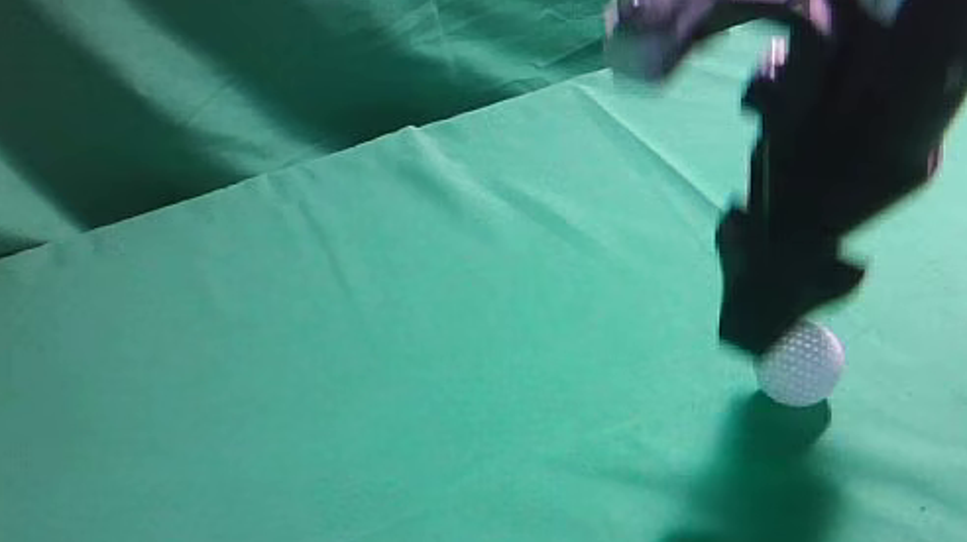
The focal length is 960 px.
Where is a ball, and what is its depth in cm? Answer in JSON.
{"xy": [798, 370], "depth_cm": 44.0}
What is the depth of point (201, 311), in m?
0.582
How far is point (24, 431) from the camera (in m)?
0.520
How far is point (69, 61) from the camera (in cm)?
62.5
